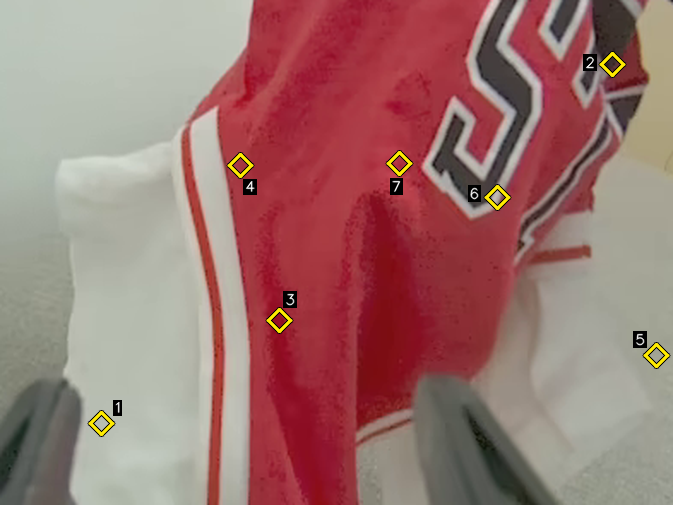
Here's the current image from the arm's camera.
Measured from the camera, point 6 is 21.7 cm away.
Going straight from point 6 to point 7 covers 2.6 cm.
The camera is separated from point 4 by 24.4 cm.
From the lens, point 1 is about 25.3 cm away.
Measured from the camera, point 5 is 60.3 cm away.
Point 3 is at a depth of 23.6 cm.
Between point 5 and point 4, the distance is 44.6 cm.
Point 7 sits 21.6 cm from the camera.
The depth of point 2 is 23.5 cm.
